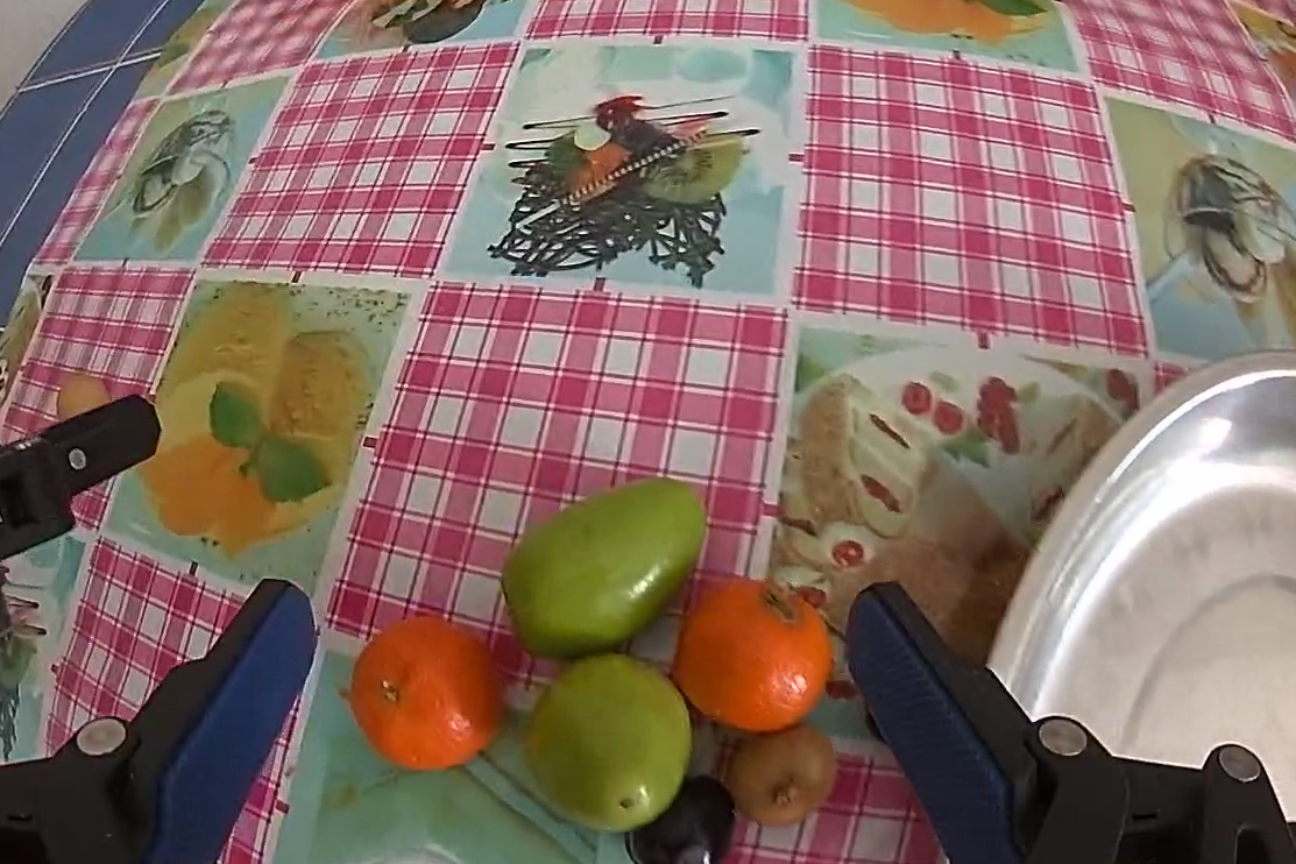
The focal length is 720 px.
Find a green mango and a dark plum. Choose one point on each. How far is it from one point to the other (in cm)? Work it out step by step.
Green mango: at (604, 564), depth ≈ 16.4 cm
Dark plum: at (682, 843), depth ≈ 14.0 cm
Difference across the image ≈ 6.7 cm
Depth difference = 16.4 - 14.0 = 2.4 cm
Total distance = √(difference across the image² + depth difference²) = √(6.7² + 2.4²) = 7.1 cm
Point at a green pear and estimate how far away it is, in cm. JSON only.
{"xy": [609, 741], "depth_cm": 13.3}
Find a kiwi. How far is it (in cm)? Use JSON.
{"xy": [776, 774], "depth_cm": 14.3}
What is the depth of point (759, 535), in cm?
19.0
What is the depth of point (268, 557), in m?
0.22
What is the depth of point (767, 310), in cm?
21.5
